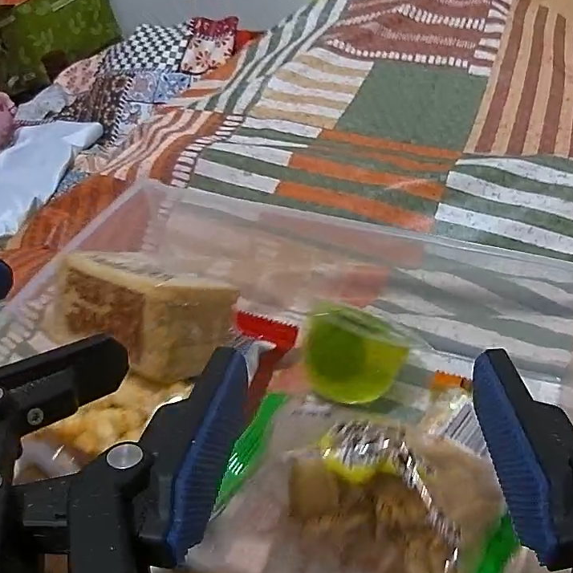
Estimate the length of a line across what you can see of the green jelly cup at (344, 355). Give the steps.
Actual size ≈ 4.5 cm
Opposite edges: (302, 344), (400, 370)
Size in pixels = √((400 − 302)² + (370 − 344)²) = 101 px
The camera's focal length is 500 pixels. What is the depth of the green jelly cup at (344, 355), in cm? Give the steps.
Distance from the camera = focal length × actual size ÷ size in pixels = 500 × 4.5 ÷ 101 = 22.3 cm
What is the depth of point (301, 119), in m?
0.417
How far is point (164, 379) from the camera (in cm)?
17.4
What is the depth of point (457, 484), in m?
0.132
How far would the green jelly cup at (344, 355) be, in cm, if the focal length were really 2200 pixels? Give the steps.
Distance from the camera = focal length × actual size ÷ size in pixels = 2200 × 4.5 ÷ 101 = 98.0 cm
